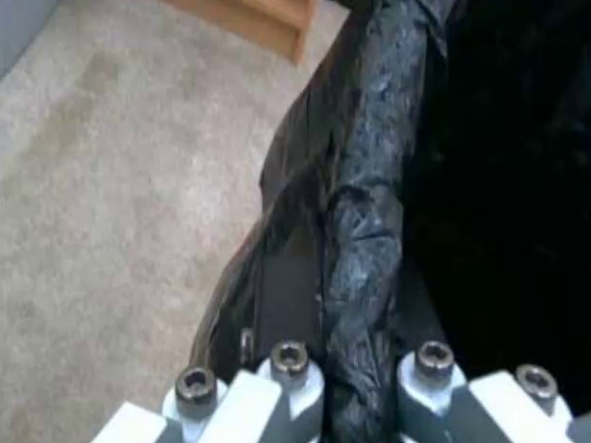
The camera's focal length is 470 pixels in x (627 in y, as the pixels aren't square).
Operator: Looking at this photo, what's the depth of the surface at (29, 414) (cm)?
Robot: 39.6 cm
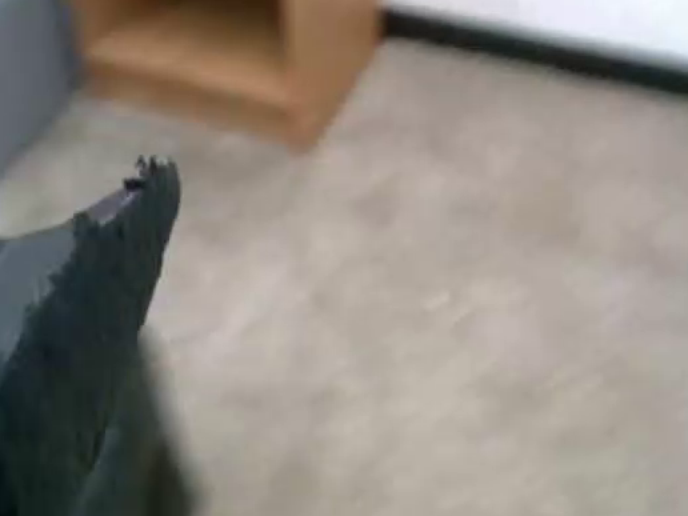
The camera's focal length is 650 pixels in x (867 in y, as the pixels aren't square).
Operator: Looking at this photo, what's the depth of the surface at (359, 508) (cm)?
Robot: 62.0 cm
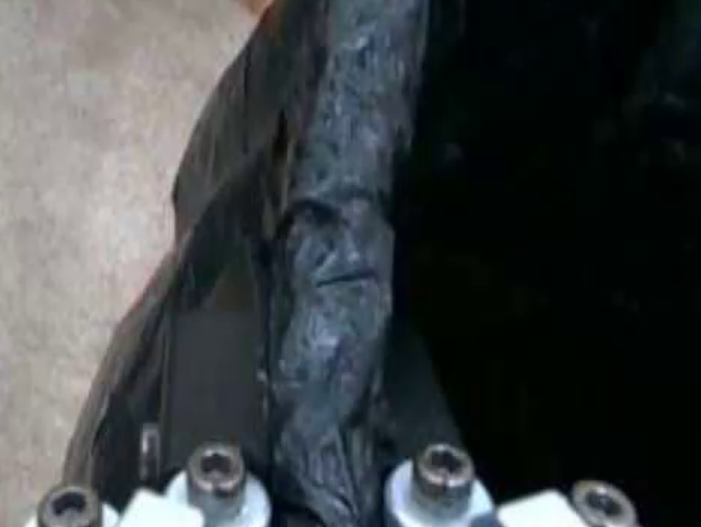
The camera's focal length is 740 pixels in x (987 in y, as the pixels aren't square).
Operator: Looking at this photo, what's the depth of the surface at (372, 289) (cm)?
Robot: 10.1 cm
